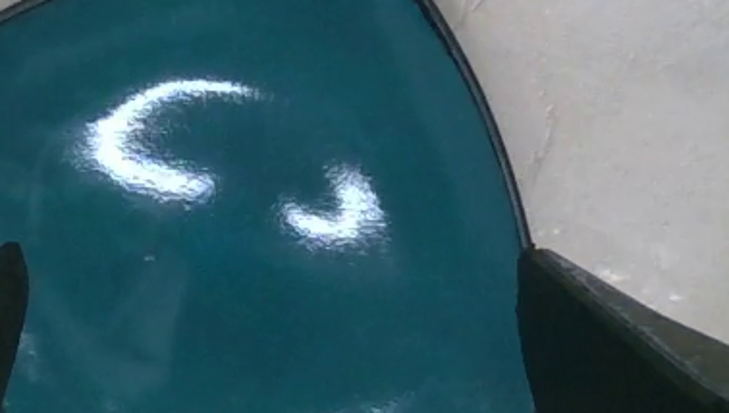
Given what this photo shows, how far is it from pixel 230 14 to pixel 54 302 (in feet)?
0.364

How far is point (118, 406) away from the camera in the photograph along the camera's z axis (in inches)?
10.89

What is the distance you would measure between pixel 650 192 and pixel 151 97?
0.154 m

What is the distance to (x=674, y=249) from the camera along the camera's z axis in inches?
10.62

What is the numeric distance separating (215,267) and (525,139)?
103 mm

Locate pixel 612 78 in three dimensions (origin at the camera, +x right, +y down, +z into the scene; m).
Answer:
(0.073, -0.038, 0.248)

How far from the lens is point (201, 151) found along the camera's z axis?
242 mm

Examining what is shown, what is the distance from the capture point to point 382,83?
22.9 centimetres

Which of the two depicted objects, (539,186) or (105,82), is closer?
(105,82)

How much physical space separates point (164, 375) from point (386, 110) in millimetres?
115

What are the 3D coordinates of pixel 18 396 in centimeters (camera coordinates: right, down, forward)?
(-11.5, 6.3, 27.5)

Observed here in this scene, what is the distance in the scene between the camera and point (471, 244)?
248mm

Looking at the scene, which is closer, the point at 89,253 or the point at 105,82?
the point at 105,82

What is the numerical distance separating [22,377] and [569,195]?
0.186 metres

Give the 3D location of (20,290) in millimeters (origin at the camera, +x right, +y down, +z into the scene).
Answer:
(-60, 15, 143)

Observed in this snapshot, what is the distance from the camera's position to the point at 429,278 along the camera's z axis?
254 mm

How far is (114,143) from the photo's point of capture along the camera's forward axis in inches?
9.50

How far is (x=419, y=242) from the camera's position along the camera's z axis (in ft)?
0.818

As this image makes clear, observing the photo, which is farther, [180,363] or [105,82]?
[180,363]

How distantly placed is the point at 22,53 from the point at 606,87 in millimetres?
171

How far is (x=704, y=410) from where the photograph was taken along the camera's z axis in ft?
0.272
